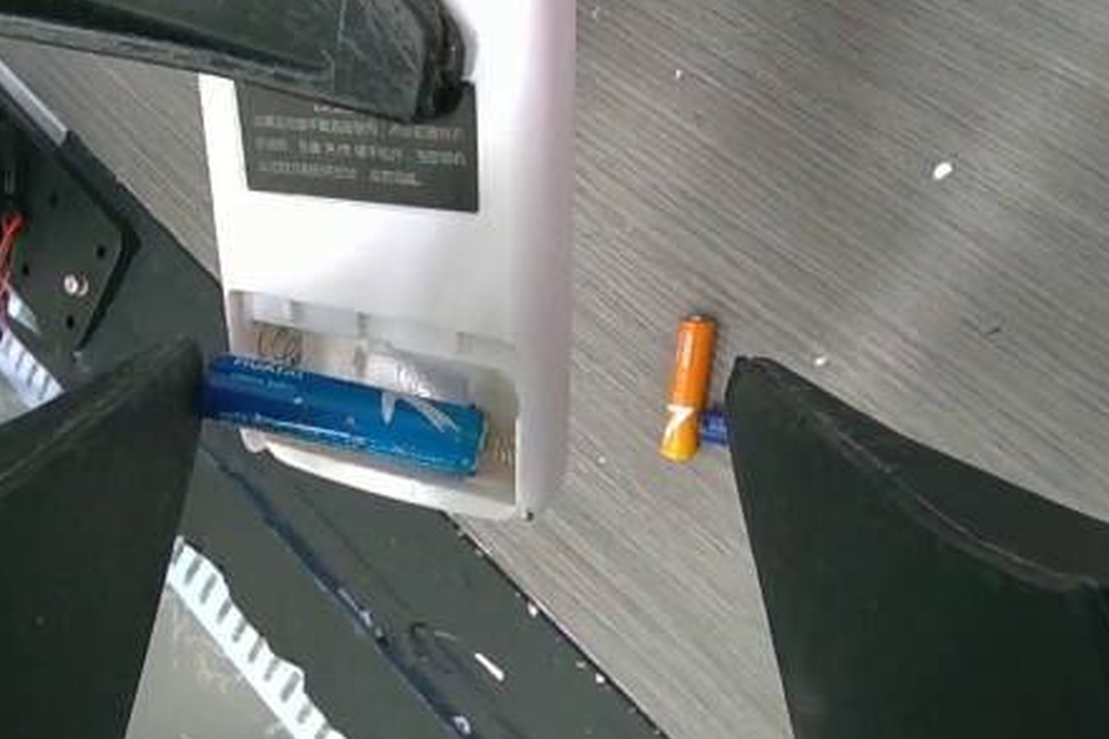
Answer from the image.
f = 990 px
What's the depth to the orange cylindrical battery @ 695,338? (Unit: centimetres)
29.1
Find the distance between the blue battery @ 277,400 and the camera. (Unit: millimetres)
143
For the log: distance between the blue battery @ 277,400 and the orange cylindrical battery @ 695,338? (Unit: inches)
6.9
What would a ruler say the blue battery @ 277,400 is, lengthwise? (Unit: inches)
1.7
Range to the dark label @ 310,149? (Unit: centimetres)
13.4
